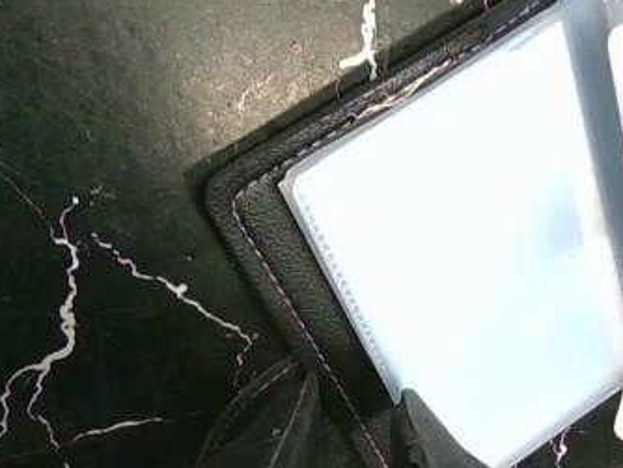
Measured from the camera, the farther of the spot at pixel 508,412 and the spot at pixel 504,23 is the spot at pixel 508,412.
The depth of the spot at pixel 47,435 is 13 cm.
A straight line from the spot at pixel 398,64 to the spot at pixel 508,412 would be 8 cm long.
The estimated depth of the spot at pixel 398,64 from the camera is 13 cm.
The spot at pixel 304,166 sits 13 cm from the camera.
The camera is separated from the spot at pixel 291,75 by 13 cm.
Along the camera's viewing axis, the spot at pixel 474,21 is 13 cm out.
